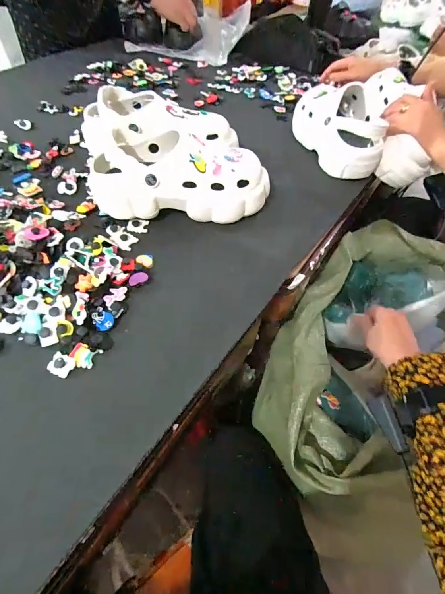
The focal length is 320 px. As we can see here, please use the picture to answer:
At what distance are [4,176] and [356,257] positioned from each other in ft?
2.155

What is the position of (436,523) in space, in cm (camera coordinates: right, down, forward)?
(21.3, 22.6, 31.9)

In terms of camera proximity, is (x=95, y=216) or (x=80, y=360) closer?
(x=80, y=360)

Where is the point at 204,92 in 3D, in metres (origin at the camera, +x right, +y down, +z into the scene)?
(-0.044, -0.514, 0.802)

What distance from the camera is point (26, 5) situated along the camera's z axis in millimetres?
860

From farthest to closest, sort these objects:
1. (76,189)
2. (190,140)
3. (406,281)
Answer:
(406,281) → (76,189) → (190,140)

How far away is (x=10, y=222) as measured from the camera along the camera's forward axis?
459 millimetres

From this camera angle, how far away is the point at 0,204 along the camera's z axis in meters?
0.488

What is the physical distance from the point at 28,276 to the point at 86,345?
130mm

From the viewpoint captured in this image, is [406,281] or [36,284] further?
[406,281]

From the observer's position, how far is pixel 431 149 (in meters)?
0.565

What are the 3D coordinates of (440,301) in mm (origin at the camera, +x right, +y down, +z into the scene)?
(403, 8, 593)

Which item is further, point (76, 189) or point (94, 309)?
point (76, 189)

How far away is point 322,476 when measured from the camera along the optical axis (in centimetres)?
45.7

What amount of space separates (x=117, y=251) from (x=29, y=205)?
0.555ft

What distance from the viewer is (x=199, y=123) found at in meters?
0.554

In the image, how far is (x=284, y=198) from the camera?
54.6 centimetres

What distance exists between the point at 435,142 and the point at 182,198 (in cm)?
46.0

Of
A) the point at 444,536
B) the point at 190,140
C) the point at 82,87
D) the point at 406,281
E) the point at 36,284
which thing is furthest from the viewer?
the point at 82,87

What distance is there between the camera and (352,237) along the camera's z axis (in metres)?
0.620

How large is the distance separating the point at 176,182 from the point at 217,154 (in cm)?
8.3

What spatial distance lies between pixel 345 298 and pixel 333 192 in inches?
7.76

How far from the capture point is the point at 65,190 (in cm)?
53.3
